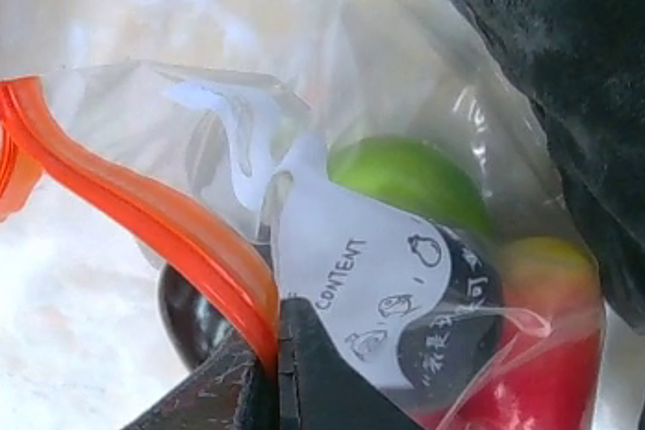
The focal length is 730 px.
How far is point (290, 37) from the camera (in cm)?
35.1
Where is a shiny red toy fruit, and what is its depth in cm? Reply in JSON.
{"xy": [542, 390], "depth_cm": 25.7}
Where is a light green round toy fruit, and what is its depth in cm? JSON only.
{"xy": [408, 180], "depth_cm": 28.8}
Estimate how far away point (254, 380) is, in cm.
9.7
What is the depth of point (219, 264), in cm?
11.5
